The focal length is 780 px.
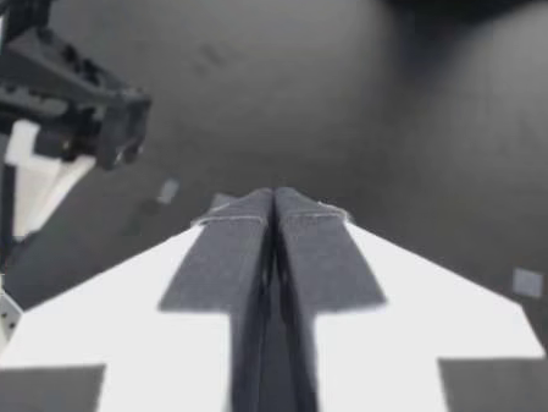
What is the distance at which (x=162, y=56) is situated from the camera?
1.991ft

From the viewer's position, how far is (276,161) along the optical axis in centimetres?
55.5

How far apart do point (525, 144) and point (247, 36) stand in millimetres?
232

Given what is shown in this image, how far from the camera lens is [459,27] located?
0.64 metres

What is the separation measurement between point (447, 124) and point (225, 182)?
17.3 centimetres

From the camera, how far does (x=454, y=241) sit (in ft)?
1.72

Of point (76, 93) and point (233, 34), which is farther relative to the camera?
point (233, 34)

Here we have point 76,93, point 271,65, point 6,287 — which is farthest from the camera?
point 271,65

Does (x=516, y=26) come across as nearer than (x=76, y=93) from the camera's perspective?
No

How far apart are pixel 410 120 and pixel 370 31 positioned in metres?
0.10

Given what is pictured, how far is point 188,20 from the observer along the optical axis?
63.0cm

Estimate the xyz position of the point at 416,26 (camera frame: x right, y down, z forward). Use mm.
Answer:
(117, -148, 634)

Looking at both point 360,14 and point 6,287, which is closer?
point 6,287

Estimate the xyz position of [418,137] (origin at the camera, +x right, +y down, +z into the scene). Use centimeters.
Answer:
(10.6, -5.0, 57.1)

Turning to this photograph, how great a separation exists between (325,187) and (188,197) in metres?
0.10

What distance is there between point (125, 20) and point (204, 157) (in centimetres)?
15.4

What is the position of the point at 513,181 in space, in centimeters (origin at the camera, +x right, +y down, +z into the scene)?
(17.0, -1.7, 55.2)

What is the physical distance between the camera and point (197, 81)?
1.949ft

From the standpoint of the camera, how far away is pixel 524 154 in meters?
0.56

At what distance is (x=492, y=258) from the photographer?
51.7 centimetres

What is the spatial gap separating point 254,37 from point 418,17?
13.8 cm

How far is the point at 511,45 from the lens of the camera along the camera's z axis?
625mm

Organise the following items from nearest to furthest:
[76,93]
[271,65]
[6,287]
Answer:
1. [76,93]
2. [6,287]
3. [271,65]
